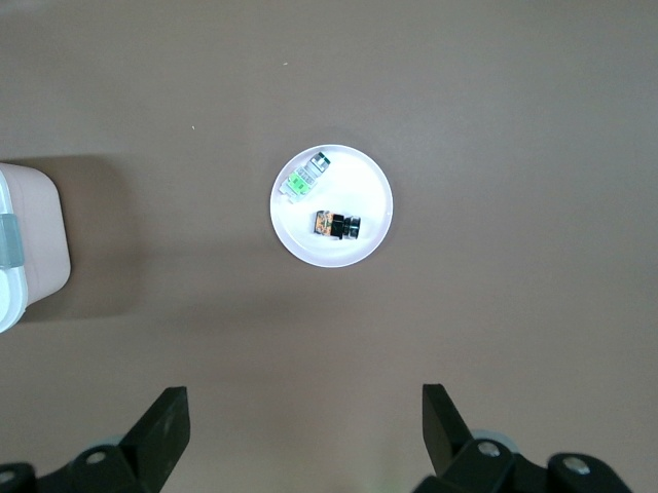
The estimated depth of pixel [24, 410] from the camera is 66.7 centimetres.
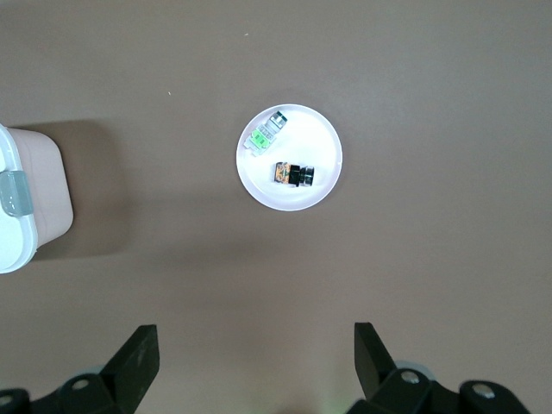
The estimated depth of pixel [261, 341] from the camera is 66.6 centimetres.
